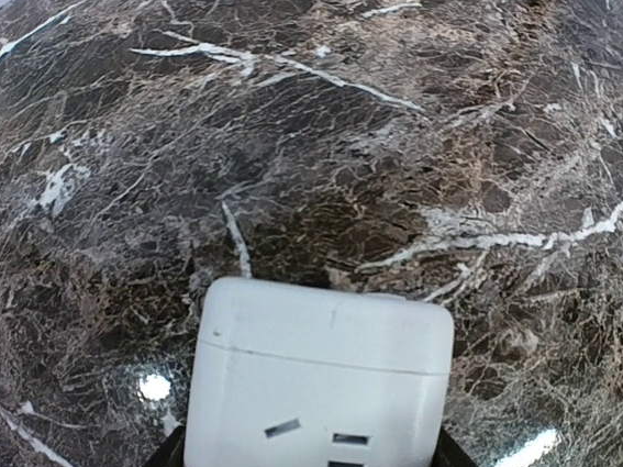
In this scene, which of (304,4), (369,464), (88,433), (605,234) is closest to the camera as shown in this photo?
(369,464)

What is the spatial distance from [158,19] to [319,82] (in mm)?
118

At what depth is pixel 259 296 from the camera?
0.247 ft

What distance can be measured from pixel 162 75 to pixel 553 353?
0.242 m

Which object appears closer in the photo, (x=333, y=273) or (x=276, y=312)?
(x=276, y=312)

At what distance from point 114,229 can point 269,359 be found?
12.3cm

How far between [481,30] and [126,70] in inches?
8.51

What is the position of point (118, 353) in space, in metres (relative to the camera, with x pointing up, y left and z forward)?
(-0.051, 0.083, 0.142)

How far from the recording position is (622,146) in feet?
0.580

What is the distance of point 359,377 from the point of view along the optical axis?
71 mm

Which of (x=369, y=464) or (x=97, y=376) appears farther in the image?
(x=97, y=376)

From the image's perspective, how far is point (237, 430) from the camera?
69 mm

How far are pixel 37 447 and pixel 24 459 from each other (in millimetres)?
14

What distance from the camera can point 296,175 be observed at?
6.54 inches

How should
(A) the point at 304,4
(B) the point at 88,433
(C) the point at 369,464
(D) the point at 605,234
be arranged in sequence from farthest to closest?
(A) the point at 304,4
(D) the point at 605,234
(B) the point at 88,433
(C) the point at 369,464

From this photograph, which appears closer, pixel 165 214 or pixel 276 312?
pixel 276 312

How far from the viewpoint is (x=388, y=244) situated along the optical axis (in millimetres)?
157

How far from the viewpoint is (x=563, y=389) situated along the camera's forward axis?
5.41 inches

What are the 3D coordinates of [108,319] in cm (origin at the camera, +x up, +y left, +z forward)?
(-3.7, 8.9, 14.6)

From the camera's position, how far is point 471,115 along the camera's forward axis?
0.177 metres

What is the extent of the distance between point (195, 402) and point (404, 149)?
0.141 m

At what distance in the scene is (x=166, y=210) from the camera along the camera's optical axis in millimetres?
161

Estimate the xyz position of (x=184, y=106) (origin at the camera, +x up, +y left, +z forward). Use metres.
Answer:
(0.065, 0.064, 0.178)
